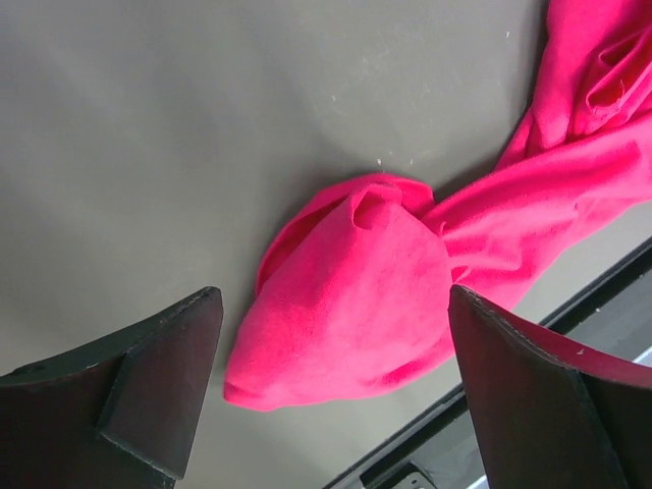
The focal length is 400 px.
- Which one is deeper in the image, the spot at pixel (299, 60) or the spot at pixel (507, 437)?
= spot at pixel (299, 60)
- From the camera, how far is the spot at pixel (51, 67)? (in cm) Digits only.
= 15.6
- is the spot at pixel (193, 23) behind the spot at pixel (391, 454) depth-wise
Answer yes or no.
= No.
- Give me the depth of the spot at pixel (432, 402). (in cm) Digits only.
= 34.8
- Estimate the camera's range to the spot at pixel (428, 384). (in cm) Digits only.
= 33.4
